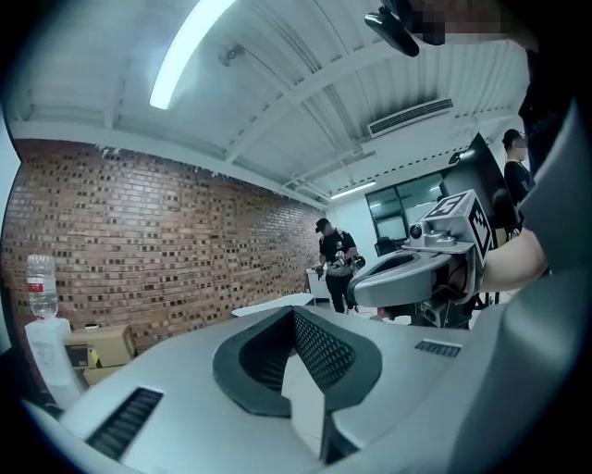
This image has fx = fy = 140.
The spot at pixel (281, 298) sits 7 feet from the camera.
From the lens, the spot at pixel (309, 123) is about 6 feet away.
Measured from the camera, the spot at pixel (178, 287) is 4 feet away.
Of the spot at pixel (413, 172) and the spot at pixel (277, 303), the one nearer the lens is the spot at pixel (277, 303).
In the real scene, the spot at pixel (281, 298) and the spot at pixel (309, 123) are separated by 9 feet, point to point.
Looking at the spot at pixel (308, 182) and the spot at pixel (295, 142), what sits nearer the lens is the spot at pixel (295, 142).
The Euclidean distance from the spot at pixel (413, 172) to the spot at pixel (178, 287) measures 18 feet.
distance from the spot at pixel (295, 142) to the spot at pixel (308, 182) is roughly 4 feet
